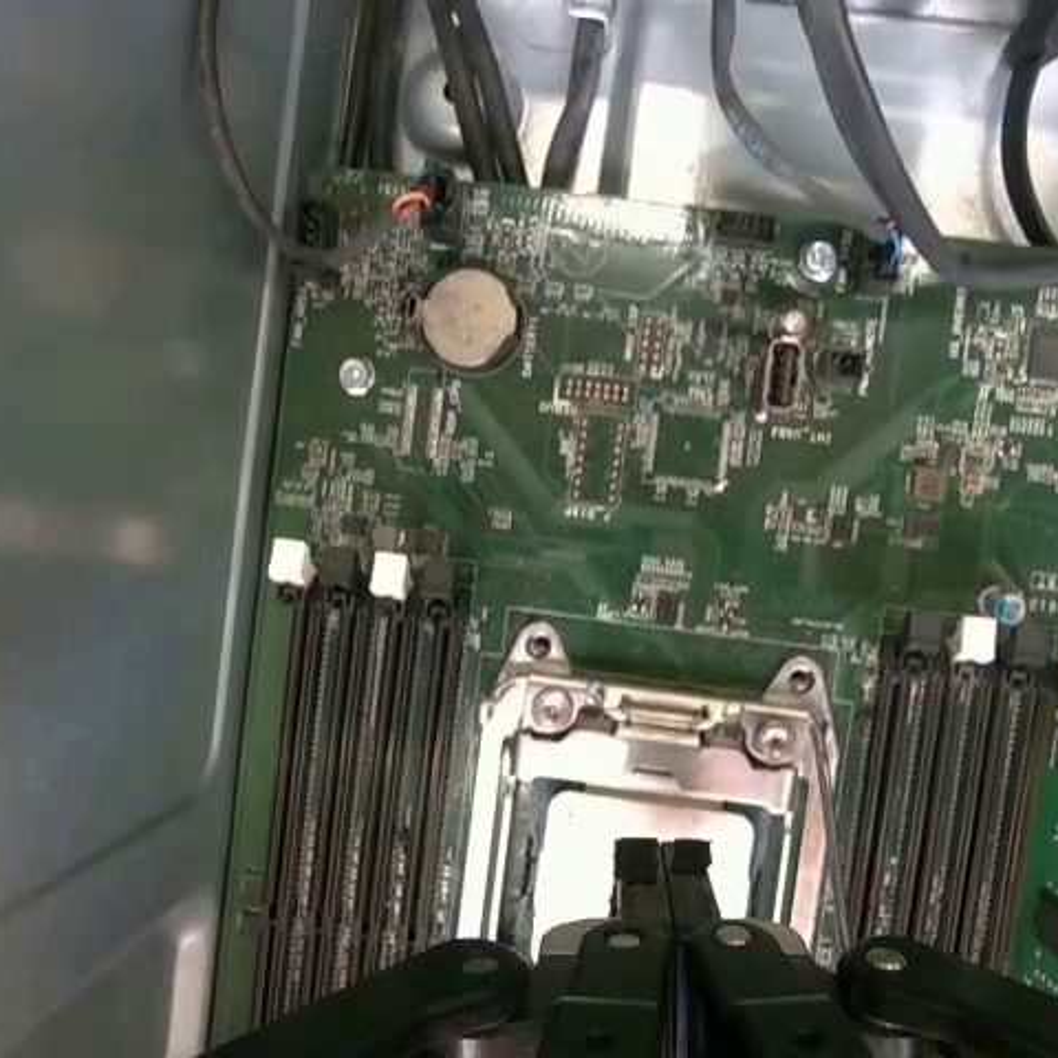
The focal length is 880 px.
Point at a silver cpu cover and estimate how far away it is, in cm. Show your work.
Position in the image: (589, 761)
Edges: (474, 782), (829, 819)
Apparent size = sqrt((829 - 474)**2 + (819 - 782)**2) = 357 px
Real size ~ 7.6 cm
Distance = focal length * real size / apparent size = 880 * 7.6 / 357 = 18.7 cm
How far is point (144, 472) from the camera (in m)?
0.148
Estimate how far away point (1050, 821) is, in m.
0.172
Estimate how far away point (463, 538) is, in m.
0.188
